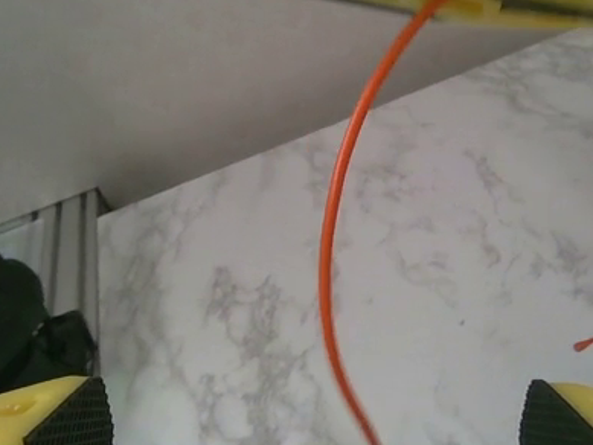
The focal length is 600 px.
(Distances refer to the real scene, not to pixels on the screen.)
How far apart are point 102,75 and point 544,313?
0.495 m

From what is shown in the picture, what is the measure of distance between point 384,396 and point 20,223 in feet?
1.626

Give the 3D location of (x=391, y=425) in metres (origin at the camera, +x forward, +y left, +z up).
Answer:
(0.383, -0.059, -0.126)

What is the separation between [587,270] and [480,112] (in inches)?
9.63

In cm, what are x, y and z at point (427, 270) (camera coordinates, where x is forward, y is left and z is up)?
(47.3, -10.3, -3.7)

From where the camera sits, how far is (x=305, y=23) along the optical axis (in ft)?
2.202

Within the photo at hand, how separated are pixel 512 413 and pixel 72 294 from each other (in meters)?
0.401

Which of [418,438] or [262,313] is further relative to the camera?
[262,313]

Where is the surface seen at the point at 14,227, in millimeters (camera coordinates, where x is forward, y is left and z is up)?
(696, 322, -5)

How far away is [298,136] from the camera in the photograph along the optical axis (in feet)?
2.459

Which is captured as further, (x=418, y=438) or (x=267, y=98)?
(x=267, y=98)

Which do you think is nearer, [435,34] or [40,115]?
[40,115]

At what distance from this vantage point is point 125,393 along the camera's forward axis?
463 mm

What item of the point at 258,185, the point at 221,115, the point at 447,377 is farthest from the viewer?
the point at 221,115

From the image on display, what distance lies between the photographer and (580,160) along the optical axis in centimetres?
52.1

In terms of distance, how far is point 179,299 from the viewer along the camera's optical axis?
52.9cm

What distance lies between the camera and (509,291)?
1.427 ft

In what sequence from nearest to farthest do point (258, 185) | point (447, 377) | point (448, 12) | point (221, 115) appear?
point (448, 12), point (447, 377), point (258, 185), point (221, 115)

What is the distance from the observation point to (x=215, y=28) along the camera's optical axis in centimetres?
64.7

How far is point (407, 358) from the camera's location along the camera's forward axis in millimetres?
417

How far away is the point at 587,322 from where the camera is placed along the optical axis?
0.397 m

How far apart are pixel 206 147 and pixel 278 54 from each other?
0.141m

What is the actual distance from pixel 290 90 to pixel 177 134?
143 mm
